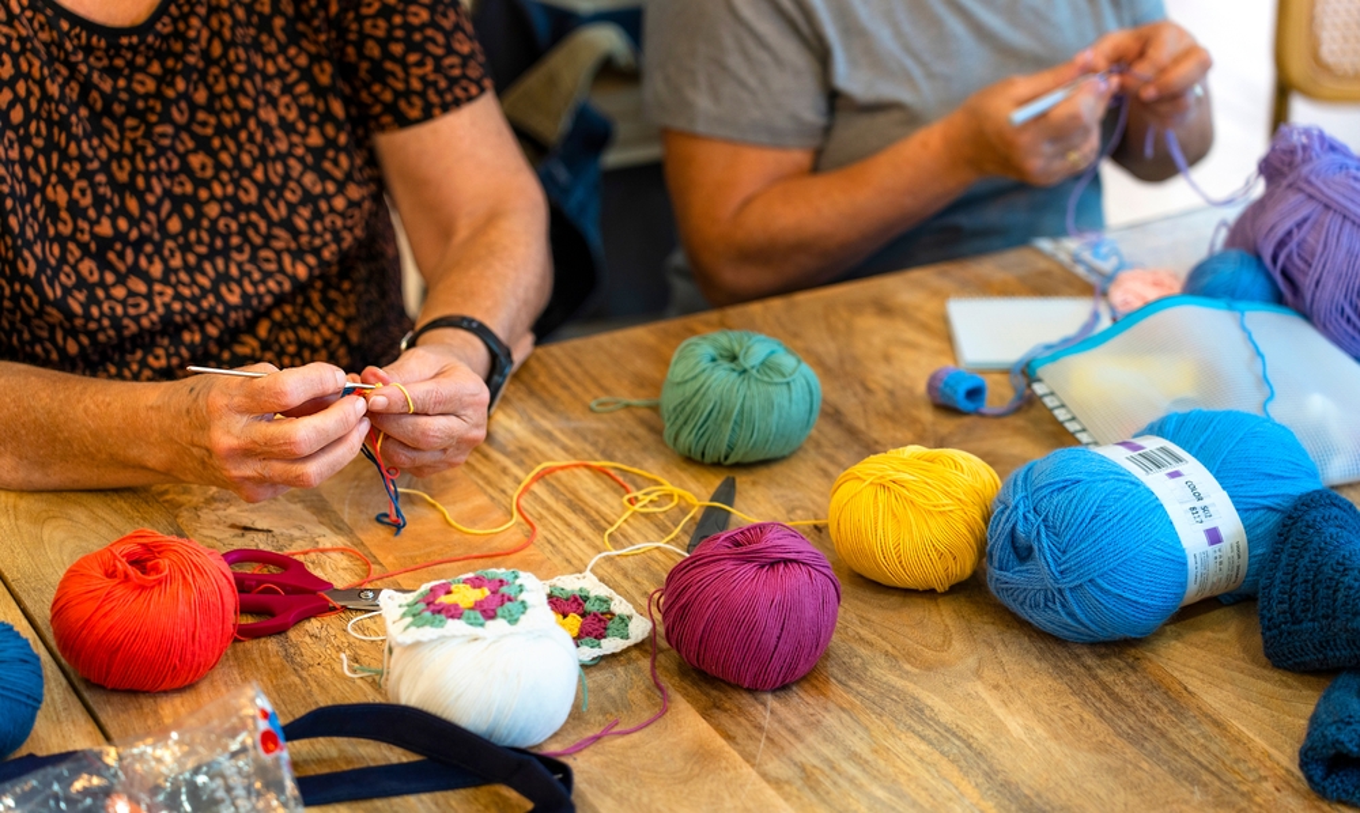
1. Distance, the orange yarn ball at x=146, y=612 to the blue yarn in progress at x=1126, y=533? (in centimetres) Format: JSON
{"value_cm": 43.2}
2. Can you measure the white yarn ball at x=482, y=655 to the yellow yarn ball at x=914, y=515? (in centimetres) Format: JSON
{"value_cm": 22.8}
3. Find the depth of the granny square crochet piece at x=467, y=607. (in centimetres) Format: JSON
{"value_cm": 78.5}
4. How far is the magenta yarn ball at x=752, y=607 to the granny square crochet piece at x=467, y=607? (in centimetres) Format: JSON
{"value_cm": 12.4}
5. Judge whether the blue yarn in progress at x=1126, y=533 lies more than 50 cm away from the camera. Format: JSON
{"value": true}
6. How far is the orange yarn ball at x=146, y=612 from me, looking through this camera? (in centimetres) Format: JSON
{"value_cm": 78.9}
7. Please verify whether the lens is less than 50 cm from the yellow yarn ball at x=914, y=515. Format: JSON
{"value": false}
